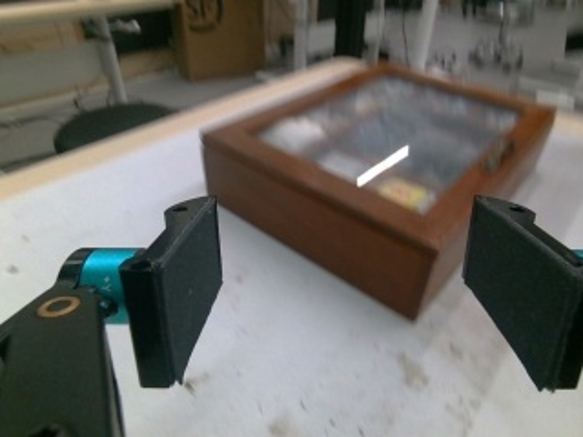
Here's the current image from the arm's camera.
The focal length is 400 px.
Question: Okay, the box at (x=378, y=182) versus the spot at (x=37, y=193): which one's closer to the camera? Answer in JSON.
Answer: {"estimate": "box at (x=378, y=182)"}

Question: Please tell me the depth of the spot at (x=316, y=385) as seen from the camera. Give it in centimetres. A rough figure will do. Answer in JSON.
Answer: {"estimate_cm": 20}

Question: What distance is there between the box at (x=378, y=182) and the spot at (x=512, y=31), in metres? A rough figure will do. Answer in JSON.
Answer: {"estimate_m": 3.69}

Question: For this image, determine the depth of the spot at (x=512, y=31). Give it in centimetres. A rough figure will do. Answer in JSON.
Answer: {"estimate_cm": 313}

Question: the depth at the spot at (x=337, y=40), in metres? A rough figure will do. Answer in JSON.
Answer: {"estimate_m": 1.41}

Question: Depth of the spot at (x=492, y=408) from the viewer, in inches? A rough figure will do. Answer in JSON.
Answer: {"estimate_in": 8}

